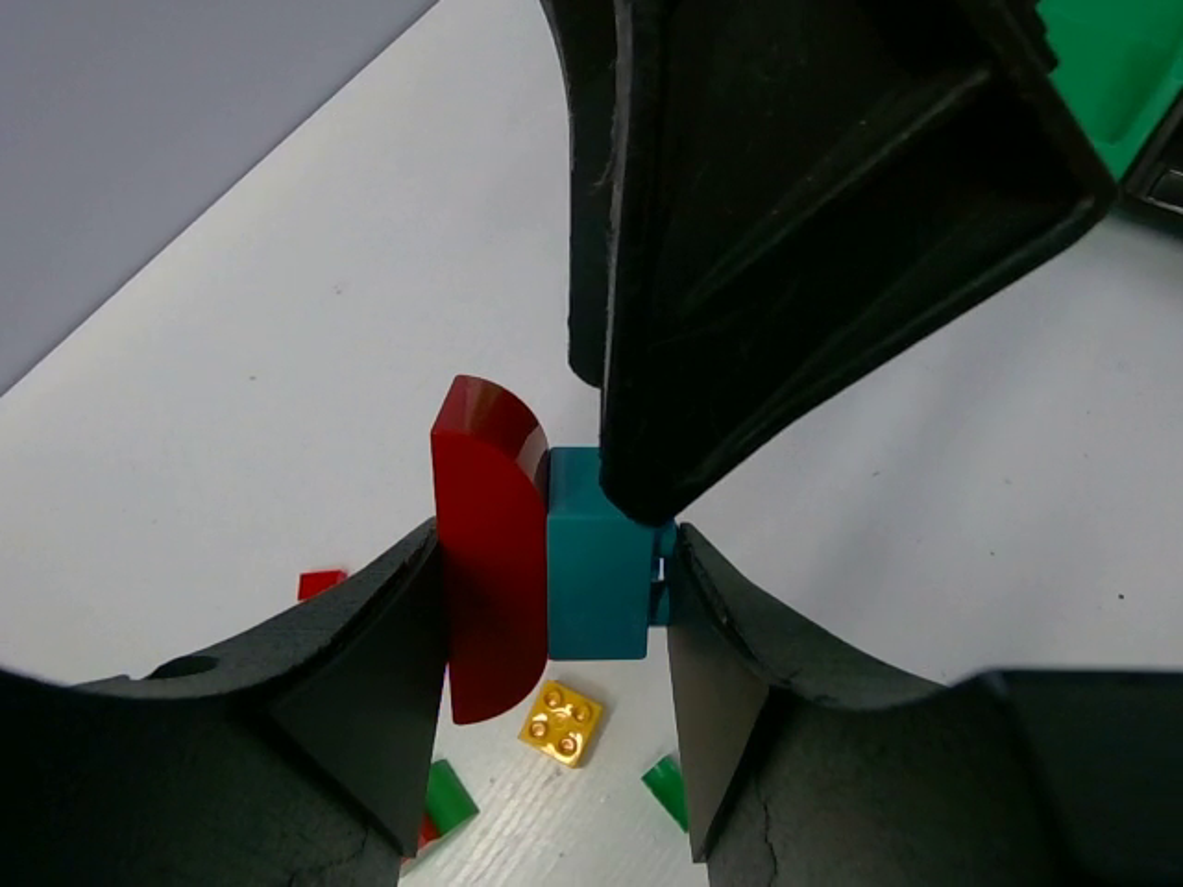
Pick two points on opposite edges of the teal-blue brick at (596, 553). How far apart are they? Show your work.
Actual span ≈ 1.9 cm
Edges: (548, 553), (653, 553)
Span in the image = 653 - 548 = 105 px
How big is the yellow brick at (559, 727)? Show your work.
Actual span ≈ 3.1 cm
Edges: (546, 752), (577, 693)
Span in the image = sqrt((577 - 546)^2 + (752 - 693)^2) = 67 px
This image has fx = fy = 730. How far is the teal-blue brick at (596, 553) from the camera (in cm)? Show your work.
Distance from the camera = focal length * actual span / span in the image = 730 * 1.9 / 105 = 13.2 cm
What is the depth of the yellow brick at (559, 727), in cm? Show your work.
Distance from the camera = focal length * actual span / span in the image = 730 * 3.1 / 67 = 33.8 cm
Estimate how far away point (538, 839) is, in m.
0.348
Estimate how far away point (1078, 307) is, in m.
0.421
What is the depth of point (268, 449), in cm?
45.4
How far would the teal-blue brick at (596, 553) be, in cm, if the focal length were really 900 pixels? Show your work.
Distance from the camera = focal length * actual span / span in the image = 900 * 1.9 / 105 = 16.3 cm
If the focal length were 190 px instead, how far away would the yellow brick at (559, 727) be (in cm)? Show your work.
Distance from the camera = focal length * actual span / span in the image = 190 * 3.1 / 67 = 8.8 cm
